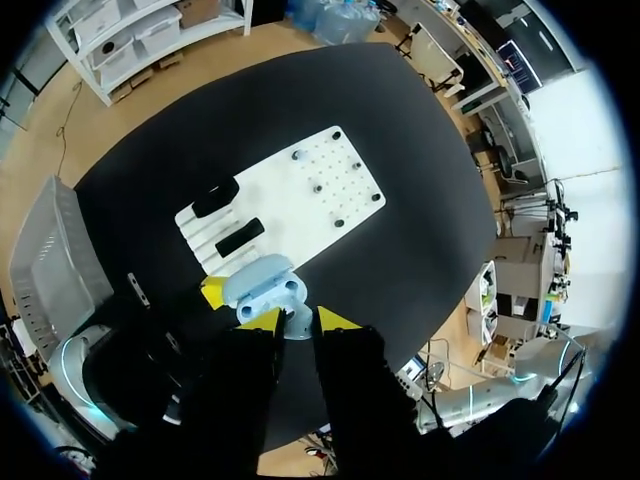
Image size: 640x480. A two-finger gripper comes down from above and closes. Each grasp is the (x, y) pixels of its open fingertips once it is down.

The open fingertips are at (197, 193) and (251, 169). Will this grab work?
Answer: No

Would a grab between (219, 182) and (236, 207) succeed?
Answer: Yes

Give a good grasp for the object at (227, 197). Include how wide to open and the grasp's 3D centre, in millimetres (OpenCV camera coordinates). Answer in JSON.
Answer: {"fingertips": [[209, 186], [226, 216]], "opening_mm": 48, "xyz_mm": [-120, -43, 264]}

